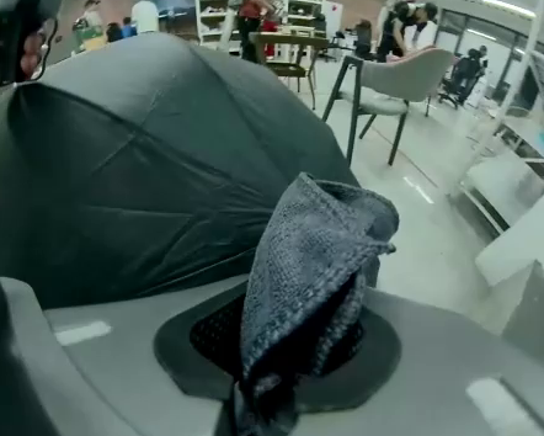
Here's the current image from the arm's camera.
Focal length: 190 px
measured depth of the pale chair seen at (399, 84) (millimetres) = 540
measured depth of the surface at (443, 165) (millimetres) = 1149
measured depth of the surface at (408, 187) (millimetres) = 998
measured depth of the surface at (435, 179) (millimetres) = 1051
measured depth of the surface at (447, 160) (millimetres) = 1194
